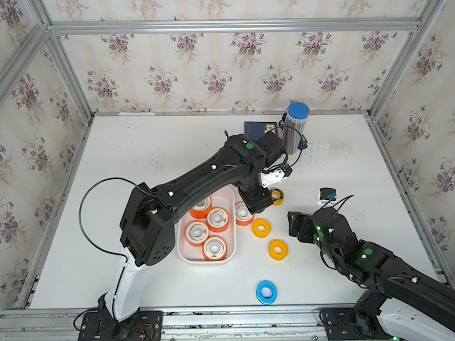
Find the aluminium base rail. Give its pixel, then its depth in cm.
(264, 338), 73.9 cm
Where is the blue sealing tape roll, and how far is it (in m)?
(266, 292), 0.803 m
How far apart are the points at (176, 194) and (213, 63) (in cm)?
70.6
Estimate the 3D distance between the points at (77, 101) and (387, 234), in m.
1.19
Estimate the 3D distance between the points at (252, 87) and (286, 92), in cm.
14.4
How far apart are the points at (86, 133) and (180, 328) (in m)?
0.82
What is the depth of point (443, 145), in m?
0.92
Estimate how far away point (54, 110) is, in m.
1.05
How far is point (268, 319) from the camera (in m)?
0.77
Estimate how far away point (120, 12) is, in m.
0.95
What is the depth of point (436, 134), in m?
0.96
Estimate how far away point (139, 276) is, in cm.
57.4
